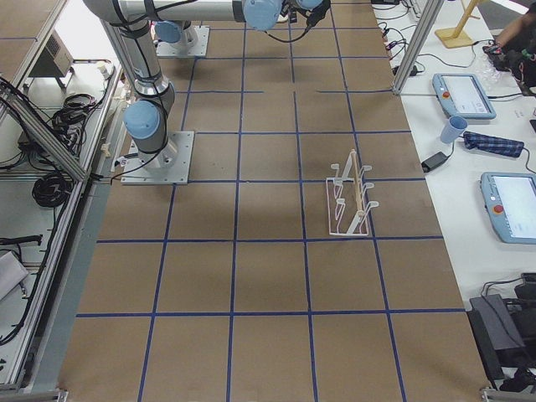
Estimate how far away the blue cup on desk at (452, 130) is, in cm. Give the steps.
Endpoints: (444, 142), (461, 117)
True span ≈ 12.8 cm
Span in the image = sqrt((461 - 444)^2 + (142 - 117)^2) = 30 px
Focal length ≈ 310 px
Depth = focal length * true span / span in the image = 310 * 12.8 / 30 = 132.3 cm
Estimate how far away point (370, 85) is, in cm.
144.4
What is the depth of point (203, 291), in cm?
98.1
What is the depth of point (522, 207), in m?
1.175
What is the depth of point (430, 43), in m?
1.719
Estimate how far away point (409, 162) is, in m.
1.220
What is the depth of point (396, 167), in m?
1.208
